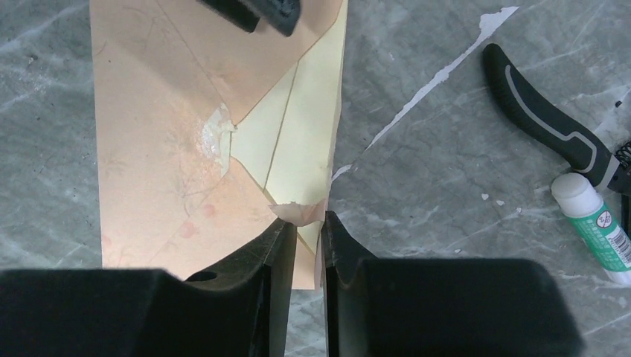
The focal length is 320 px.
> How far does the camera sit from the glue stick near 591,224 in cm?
17.5 cm
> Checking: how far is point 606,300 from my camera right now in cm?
21.2 cm
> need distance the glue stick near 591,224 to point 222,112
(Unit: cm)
20.5 cm
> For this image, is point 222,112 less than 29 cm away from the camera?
yes
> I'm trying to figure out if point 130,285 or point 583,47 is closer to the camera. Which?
point 130,285
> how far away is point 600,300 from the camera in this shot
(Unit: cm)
21.1 cm
